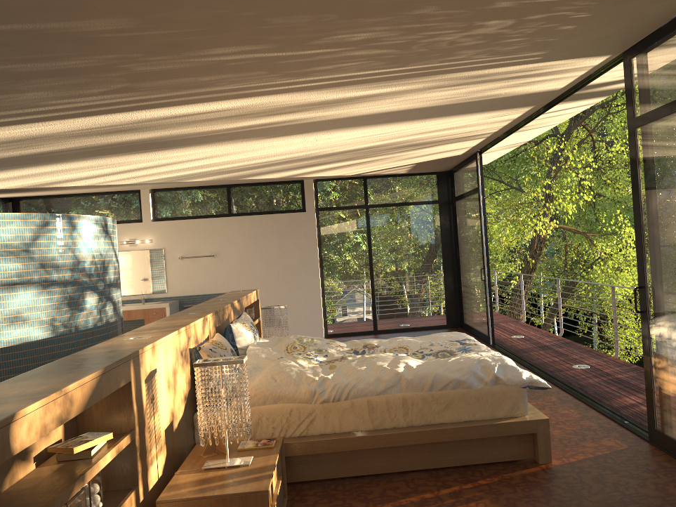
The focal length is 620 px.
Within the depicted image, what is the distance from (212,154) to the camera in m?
4.27

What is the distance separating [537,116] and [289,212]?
482 centimetres

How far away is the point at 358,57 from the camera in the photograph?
2.74m

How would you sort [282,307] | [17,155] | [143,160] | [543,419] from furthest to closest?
[282,307] > [143,160] > [543,419] > [17,155]

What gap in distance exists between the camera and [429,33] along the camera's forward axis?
261 cm

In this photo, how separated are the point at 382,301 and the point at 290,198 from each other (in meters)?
2.15

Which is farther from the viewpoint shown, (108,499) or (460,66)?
(460,66)

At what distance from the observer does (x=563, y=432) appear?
4.17 m

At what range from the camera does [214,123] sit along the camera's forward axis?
134 inches

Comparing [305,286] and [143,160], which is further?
[305,286]

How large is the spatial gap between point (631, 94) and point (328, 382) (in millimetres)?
2584

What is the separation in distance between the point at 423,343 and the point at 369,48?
2.64 metres

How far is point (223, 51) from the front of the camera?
2327 millimetres

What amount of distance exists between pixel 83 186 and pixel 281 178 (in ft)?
8.38

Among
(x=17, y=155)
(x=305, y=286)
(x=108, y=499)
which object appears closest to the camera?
(x=108, y=499)

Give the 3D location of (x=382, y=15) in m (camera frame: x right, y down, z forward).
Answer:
(0.17, -0.88, 2.29)

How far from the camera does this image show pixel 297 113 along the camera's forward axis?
3576 mm

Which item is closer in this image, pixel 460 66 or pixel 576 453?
pixel 460 66

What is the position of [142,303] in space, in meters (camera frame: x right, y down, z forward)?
(-2.90, 0.75, 9.52)

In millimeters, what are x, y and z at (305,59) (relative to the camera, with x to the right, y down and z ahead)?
(-136, -815, 2617)

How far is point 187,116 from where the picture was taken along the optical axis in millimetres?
3135

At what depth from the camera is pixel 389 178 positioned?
31.9 ft

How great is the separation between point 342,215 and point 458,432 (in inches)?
250
